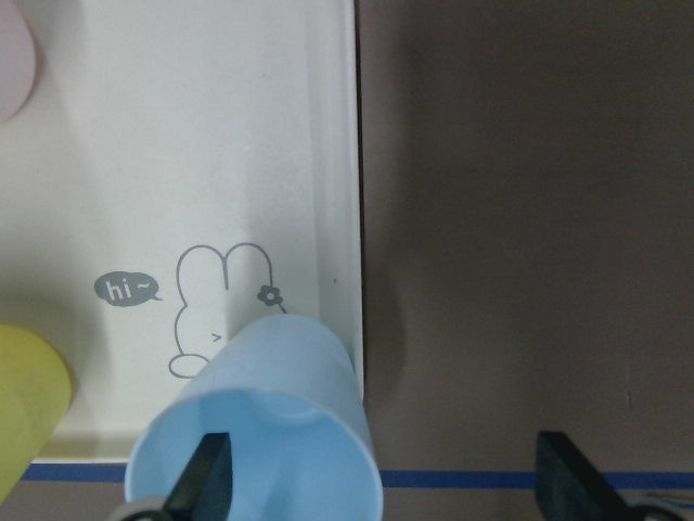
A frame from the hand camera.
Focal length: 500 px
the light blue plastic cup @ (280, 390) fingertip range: 4 centimetres.
